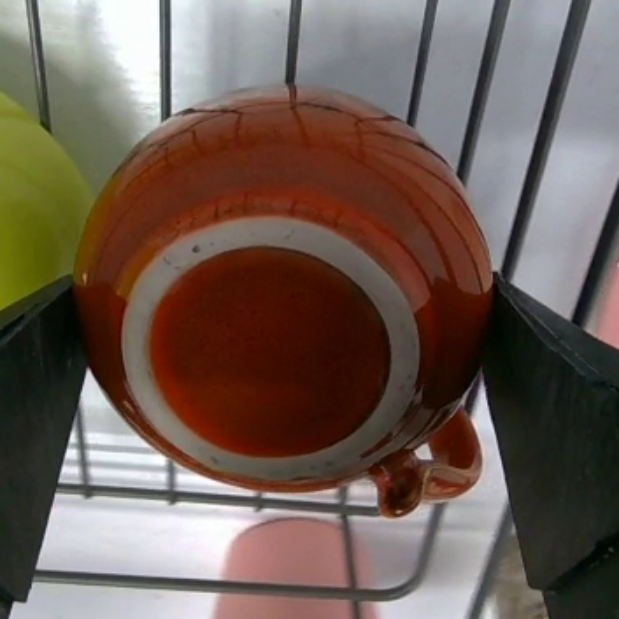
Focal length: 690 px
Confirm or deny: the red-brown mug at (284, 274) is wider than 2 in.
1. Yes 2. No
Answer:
1
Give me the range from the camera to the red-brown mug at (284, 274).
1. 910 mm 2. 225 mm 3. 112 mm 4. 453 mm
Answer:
3
